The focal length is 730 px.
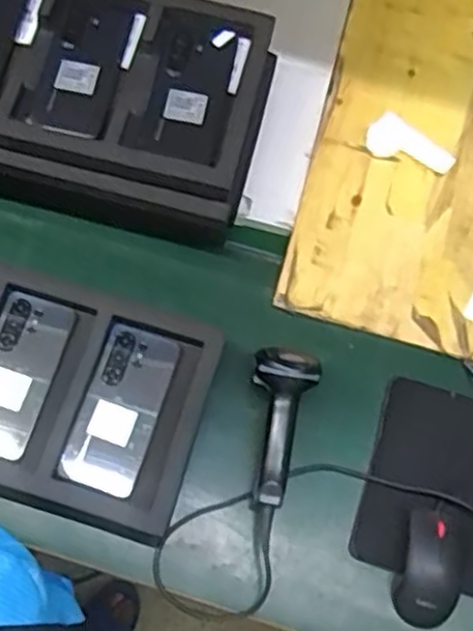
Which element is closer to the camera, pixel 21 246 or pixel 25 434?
pixel 25 434

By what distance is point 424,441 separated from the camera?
79.1 centimetres

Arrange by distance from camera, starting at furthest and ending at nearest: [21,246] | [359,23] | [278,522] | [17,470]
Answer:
[359,23], [21,246], [278,522], [17,470]

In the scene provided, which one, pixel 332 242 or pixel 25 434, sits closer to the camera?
pixel 25 434

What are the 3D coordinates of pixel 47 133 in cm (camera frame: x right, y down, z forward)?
(-19.3, -18.4, 74.0)

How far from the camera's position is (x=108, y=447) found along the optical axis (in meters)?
0.710

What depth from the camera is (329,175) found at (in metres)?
0.909

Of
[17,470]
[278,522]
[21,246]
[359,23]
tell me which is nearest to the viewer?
[17,470]

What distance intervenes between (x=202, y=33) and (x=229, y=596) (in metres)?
0.594

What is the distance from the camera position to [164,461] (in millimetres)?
716

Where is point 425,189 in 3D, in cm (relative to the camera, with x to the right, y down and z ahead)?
(22.3, -14.8, 91.1)

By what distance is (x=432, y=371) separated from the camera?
0.823 m

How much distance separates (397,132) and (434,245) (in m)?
0.157

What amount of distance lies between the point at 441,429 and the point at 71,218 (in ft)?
1.570

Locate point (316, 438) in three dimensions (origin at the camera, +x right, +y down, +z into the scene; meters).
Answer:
(0.085, 0.134, 0.792)

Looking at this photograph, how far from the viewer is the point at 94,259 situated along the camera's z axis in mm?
846

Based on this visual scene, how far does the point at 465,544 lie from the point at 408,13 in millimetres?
678

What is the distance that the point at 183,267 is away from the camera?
84.7cm

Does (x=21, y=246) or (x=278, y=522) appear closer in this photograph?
(x=278, y=522)

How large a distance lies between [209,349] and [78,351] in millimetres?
136

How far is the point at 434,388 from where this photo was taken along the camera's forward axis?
818 millimetres

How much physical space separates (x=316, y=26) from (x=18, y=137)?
46.2 cm

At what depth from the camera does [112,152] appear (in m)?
0.736
